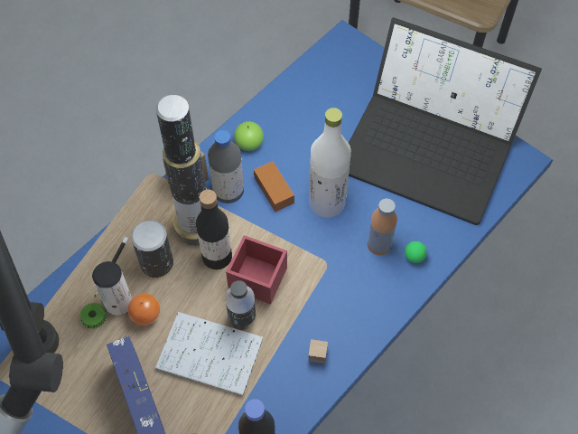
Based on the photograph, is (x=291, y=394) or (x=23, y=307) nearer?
(x=23, y=307)

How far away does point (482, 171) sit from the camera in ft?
5.947

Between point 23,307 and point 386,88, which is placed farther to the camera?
point 386,88

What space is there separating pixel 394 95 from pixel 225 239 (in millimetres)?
532

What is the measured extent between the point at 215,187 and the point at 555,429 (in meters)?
1.156

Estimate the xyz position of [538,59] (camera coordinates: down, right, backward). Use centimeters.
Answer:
(-52.0, 82.4, -286.0)

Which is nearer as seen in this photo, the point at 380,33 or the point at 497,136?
the point at 497,136

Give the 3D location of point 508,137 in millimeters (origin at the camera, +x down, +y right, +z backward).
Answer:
(-167, 464, -1836)

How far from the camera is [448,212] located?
1768mm

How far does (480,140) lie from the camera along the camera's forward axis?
72.91 inches

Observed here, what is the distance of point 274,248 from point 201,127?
1151mm

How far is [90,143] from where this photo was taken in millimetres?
2694

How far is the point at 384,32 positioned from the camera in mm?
2917

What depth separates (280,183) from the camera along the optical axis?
1.774 meters

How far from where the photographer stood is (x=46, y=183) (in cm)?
262.1

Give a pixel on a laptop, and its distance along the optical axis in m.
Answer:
(440, 120), 1.877 m

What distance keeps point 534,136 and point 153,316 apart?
155.2 cm

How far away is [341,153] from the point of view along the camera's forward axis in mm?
1599
